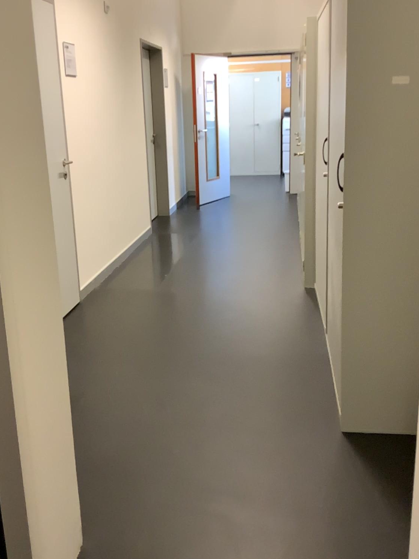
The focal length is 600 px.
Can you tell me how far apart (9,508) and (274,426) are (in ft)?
4.81

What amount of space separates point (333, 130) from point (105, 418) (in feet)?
5.16

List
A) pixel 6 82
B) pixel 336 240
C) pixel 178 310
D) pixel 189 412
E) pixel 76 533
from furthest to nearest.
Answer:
pixel 178 310 → pixel 189 412 → pixel 336 240 → pixel 76 533 → pixel 6 82

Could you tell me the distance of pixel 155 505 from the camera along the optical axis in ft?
6.90

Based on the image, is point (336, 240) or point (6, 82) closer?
point (6, 82)

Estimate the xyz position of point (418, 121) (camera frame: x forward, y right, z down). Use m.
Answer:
(2.14, 0.75, -0.57)

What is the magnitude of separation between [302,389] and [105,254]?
7.98 feet

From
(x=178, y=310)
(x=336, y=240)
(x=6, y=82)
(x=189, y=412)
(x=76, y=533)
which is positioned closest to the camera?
(x=6, y=82)

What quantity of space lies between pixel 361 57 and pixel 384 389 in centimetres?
132

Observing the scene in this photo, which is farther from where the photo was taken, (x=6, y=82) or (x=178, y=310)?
(x=178, y=310)

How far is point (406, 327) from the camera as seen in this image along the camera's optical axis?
243 centimetres

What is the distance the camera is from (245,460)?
7.73 ft

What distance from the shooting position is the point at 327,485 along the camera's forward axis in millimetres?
2193

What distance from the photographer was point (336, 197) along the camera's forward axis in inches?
93.4

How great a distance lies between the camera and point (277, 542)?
6.29ft

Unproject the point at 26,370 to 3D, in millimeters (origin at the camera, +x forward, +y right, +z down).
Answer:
(1520, -463, 228)

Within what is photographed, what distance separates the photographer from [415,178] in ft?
7.19

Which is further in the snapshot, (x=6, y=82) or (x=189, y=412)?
(x=189, y=412)

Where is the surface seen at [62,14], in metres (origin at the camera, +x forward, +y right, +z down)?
(3.96, -0.99, -1.79)

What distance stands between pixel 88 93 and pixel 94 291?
4.87 ft

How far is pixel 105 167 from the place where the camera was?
4771 millimetres

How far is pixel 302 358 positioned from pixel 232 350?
1.31 feet

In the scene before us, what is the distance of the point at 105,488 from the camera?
2.21 meters
